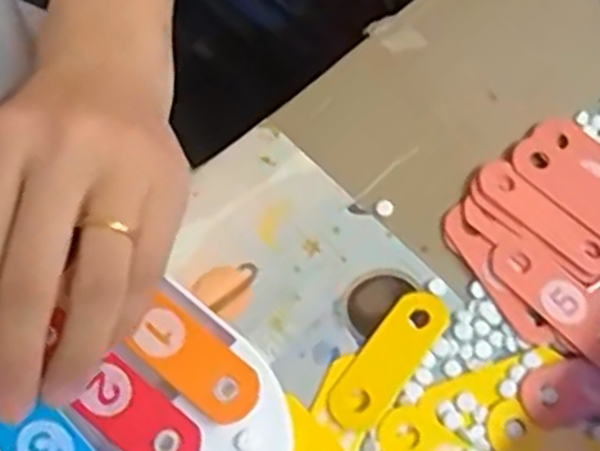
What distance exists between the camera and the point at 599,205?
14.02 inches

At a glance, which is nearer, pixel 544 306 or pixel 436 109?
pixel 544 306

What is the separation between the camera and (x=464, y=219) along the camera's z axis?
1.164ft

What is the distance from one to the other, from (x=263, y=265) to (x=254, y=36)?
0.46 metres

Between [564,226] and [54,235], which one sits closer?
[54,235]

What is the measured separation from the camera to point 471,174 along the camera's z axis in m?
0.36

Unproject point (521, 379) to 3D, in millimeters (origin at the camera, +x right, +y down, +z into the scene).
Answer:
(89, 62, 327)

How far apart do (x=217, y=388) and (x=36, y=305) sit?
76 mm

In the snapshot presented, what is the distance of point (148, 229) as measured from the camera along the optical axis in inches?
10.12

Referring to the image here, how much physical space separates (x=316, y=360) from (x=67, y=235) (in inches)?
5.08

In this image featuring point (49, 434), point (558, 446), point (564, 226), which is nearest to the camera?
point (49, 434)

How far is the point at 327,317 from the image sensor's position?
1.122 feet

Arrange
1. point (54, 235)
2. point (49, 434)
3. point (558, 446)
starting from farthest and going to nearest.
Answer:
1. point (558, 446)
2. point (49, 434)
3. point (54, 235)

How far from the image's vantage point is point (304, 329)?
34.1 centimetres

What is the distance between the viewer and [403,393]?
0.33 meters

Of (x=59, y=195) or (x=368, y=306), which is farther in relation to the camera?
(x=368, y=306)

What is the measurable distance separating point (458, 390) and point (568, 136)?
0.13m

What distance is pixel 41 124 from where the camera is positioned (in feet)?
0.82

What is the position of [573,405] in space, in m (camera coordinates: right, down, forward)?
(0.109, 0.072, 0.323)

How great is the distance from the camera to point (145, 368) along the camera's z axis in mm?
294

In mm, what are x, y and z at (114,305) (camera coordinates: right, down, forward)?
(-57, 25, 252)

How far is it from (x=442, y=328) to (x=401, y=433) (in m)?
0.05
